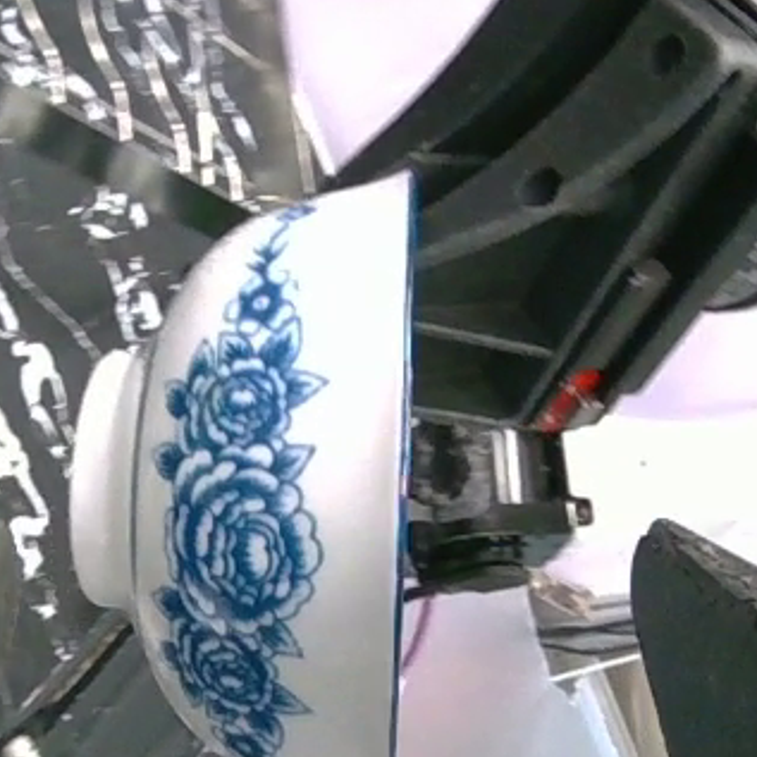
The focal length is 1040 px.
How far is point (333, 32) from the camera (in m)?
0.734
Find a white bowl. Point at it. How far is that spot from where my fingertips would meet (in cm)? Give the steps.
Where the fingertips would meet: at (320, 532), depth ≈ 14.9 cm
White bowl: at (239, 433), depth ≈ 14.8 cm
Forward = object depth − fingertip depth = 14.8 − 14.9 = -0.1 cm
Right of the fingertips ≈ -1.2 cm
Down from the fingertips ≈ -1.4 cm
Total distance = √(forward² + right² + down²) = √((-0.1)² + (-1.2)² + (-1.4)²) = 1.8 cm
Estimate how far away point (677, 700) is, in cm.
12.8
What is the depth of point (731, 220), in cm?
21.0
